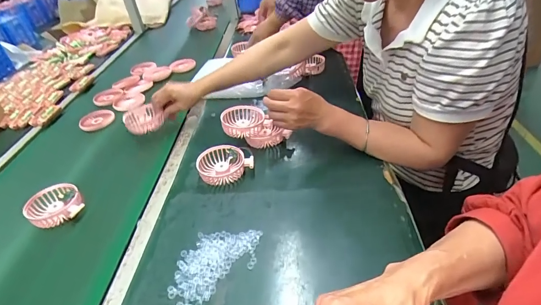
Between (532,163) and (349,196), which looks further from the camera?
(532,163)

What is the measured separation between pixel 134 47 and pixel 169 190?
1066 mm

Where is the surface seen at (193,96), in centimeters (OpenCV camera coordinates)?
(-17.2, -12.5, 73.1)

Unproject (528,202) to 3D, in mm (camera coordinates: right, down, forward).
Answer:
(257, 50, 326)

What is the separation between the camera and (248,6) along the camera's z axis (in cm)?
137.1

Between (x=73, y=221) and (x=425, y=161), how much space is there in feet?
2.080

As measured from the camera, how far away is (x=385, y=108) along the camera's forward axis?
674 millimetres

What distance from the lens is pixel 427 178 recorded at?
68.2 cm

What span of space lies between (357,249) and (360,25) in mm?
473

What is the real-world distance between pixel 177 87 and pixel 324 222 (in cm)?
42.4

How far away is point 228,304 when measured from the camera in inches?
16.58

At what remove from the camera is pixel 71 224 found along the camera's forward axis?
573 mm

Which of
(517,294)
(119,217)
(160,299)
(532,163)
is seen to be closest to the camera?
(517,294)

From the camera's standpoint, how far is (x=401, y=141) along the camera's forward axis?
581 mm

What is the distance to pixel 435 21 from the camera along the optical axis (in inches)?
20.30

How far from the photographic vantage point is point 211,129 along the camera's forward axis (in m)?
0.794

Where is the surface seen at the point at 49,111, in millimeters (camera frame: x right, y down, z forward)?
(-615, -114, 909)

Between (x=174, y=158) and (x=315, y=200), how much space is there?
32.0 cm

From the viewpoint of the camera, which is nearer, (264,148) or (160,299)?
(160,299)

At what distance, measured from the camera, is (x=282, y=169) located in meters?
0.623

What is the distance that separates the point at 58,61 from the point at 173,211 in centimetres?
99.3

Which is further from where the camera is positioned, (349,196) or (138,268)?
(349,196)

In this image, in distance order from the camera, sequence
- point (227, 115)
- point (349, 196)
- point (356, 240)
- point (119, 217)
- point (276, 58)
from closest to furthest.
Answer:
point (356, 240) < point (349, 196) < point (119, 217) < point (227, 115) < point (276, 58)
